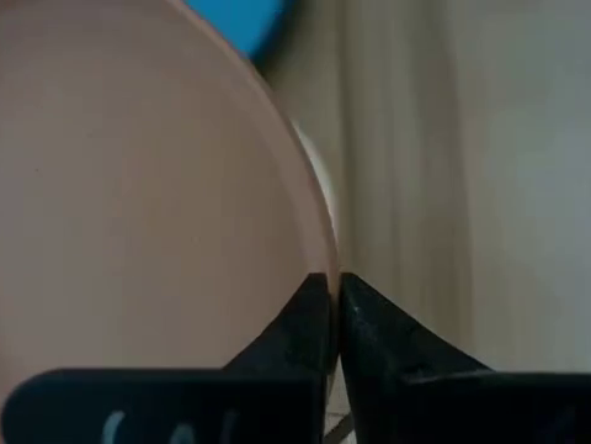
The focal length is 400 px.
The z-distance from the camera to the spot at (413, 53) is 29.1 centimeters.
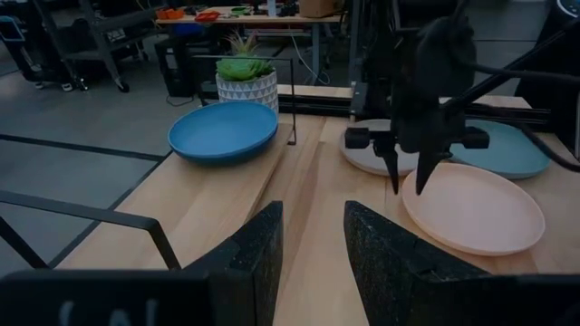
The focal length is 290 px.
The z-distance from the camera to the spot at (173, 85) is 314.4 centimeters.
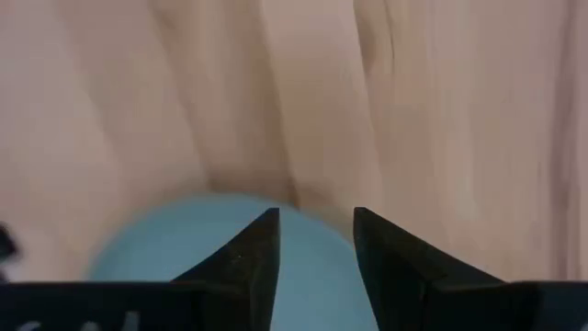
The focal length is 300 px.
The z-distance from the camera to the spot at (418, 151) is 15.1 centimeters.
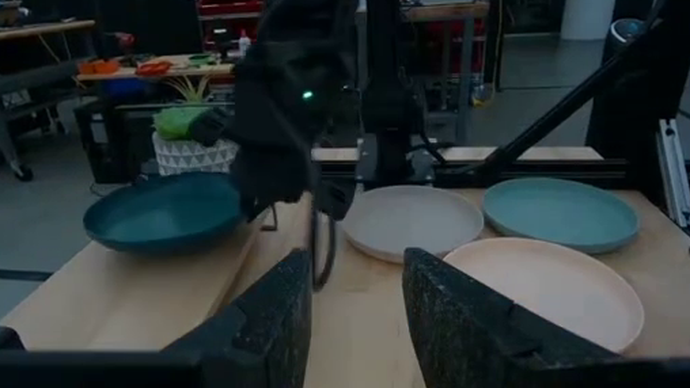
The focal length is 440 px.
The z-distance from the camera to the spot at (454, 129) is 346.0 centimeters.
